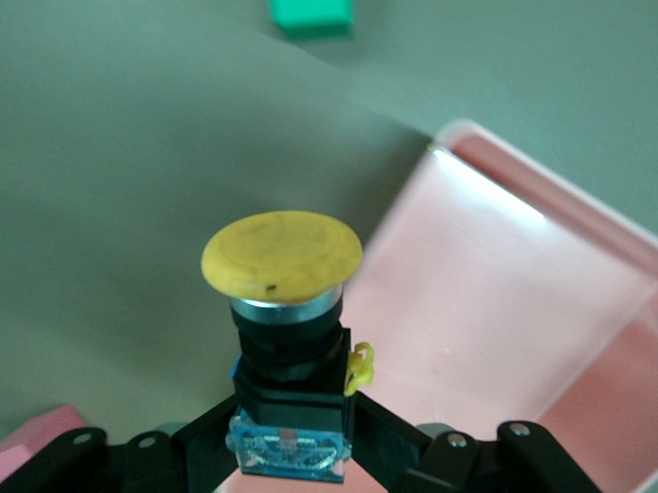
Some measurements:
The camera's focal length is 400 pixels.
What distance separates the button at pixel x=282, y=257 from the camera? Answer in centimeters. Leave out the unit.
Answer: 9.5
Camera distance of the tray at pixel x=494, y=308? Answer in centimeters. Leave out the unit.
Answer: 34.2
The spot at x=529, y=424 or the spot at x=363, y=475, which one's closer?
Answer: spot at x=363, y=475
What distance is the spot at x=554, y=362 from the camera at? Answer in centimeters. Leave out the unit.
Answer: 34.7
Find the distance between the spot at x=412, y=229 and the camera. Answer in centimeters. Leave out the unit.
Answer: 33.2
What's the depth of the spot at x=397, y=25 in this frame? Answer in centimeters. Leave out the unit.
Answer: 29.6
